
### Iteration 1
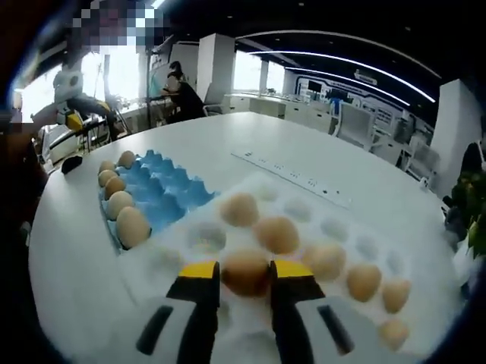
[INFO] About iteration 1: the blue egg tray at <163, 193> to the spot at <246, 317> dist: 7.1 in

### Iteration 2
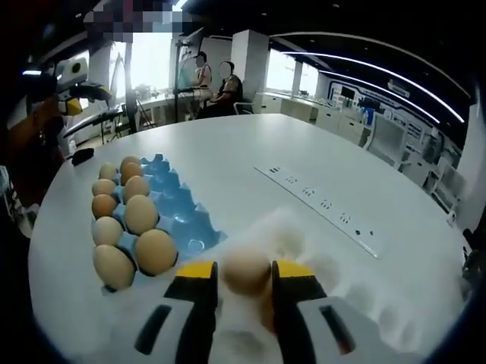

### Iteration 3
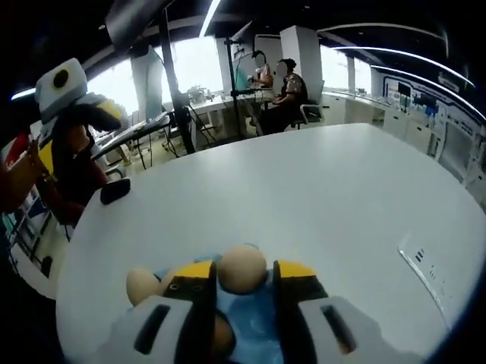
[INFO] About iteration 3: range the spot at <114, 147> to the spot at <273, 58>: 174.8 in
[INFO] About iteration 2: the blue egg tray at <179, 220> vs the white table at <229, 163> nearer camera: The blue egg tray

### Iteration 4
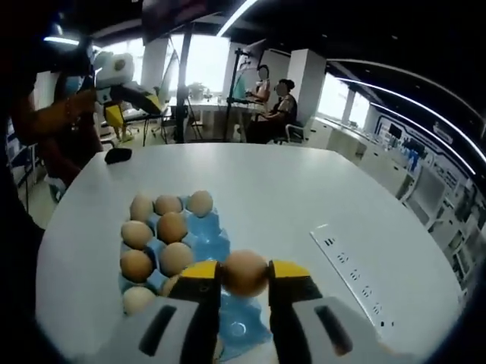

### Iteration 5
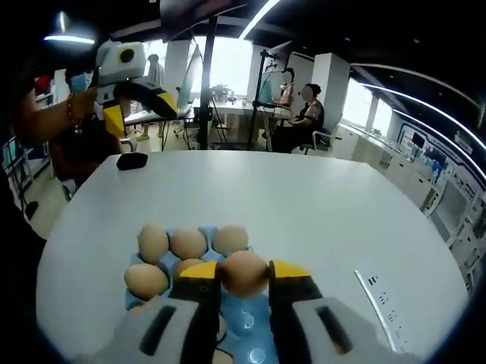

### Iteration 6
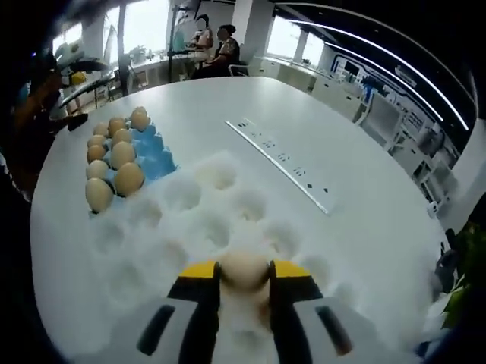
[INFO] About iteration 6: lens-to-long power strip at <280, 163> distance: 10.8 in
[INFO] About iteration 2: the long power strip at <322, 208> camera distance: 9.4 in
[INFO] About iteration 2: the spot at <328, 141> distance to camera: 22.3 in
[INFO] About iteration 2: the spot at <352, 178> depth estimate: 13.3 in
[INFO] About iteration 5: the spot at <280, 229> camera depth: 9.8 in
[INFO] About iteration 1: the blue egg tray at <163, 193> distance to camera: 7.8 in
